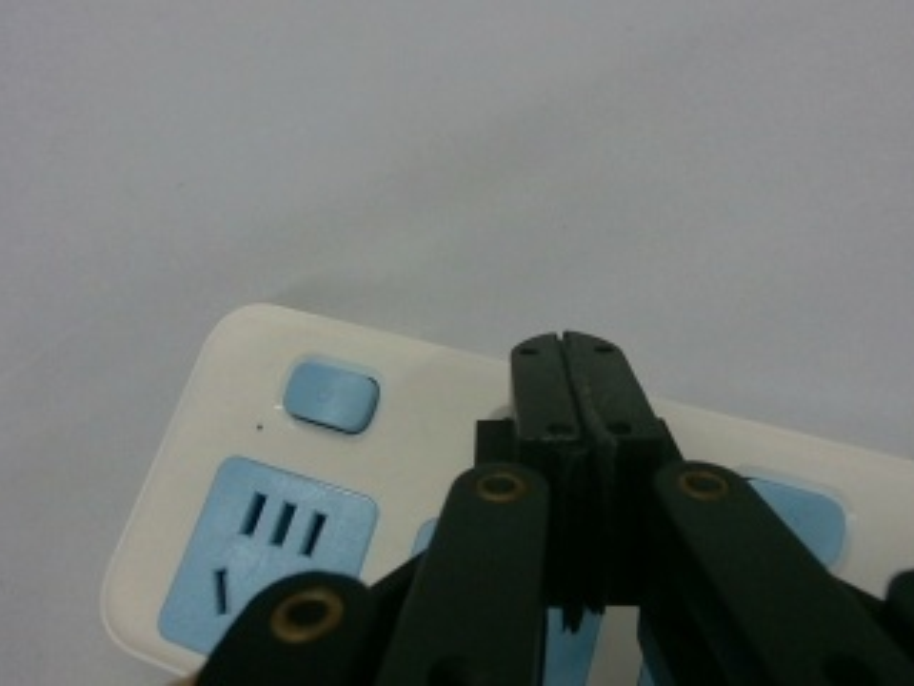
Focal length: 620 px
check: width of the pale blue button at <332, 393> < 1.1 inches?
Yep.
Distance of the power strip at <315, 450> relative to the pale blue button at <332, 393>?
About 0.4 inches.
